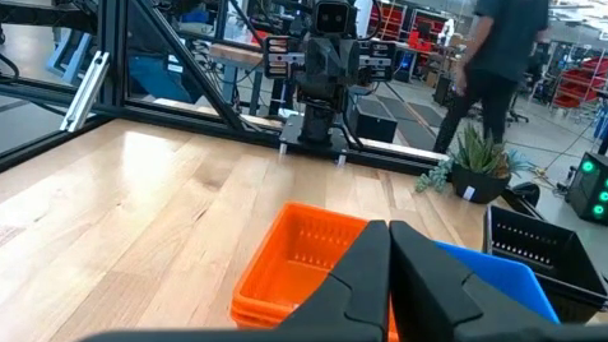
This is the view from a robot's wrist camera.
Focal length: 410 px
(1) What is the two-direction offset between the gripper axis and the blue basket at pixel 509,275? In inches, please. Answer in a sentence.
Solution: You'd go 4.9 inches to the right and 6.0 inches down.
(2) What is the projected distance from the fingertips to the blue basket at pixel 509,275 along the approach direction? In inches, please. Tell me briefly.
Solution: Still 8.2 inches.
